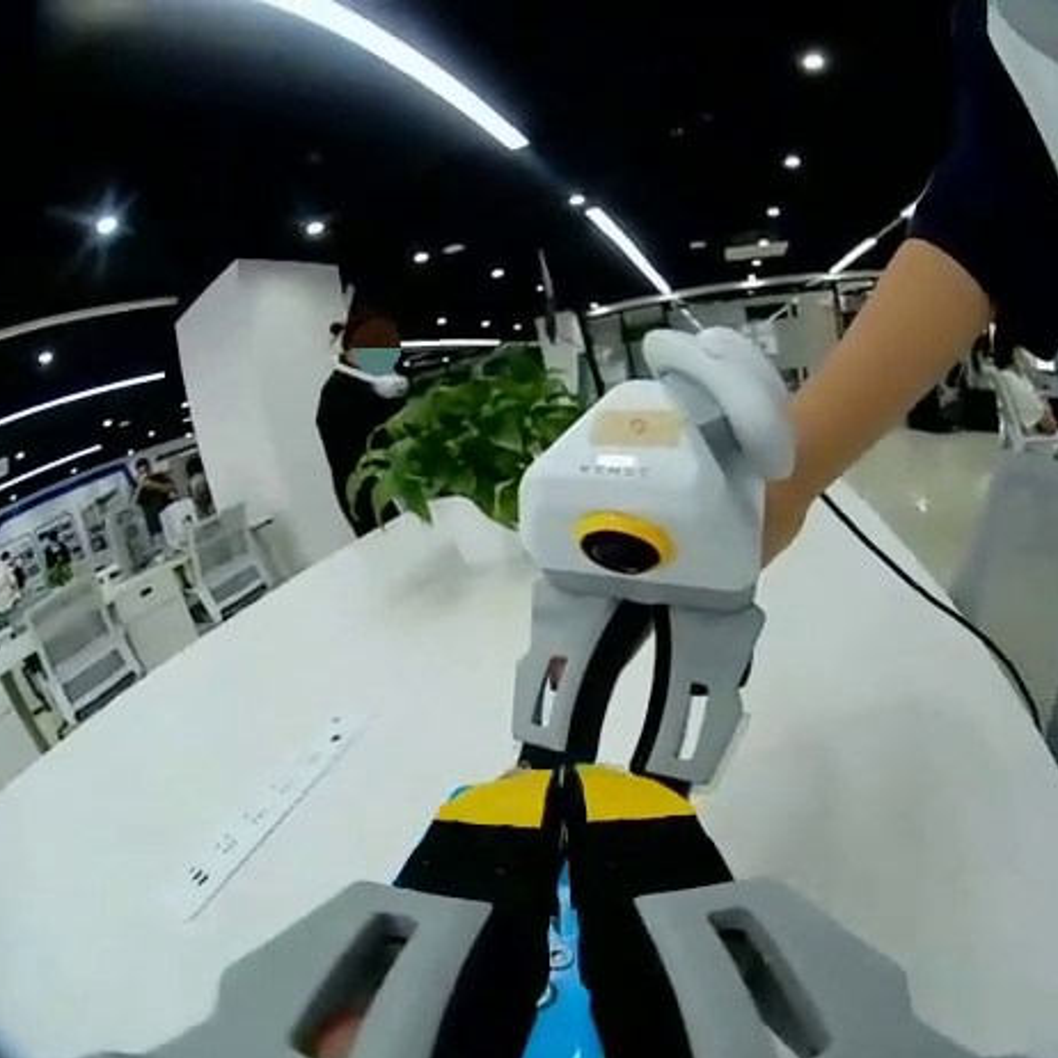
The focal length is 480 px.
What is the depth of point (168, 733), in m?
0.432
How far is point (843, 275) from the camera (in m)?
4.516
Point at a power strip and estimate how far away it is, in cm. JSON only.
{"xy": [264, 811], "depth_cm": 30.5}
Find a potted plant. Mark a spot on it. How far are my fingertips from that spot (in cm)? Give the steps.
Where the fingertips would meet: at (573, 776), depth ≈ 11.6 cm
Potted plant: at (470, 447), depth ≈ 67.6 cm
Forward = object depth − fingertip depth = 67.6 − 11.6 = 56.0 cm
Right of the fingertips ≈ -13.2 cm
Down from the fingertips ≈ -20.7 cm
Distance = √(forward² + right² + down²) = √(56.0² + (-13.2)² + (-20.7)²) = 61.1 cm
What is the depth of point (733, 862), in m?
0.213
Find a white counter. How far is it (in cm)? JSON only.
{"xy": [163, 733], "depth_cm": 43.2}
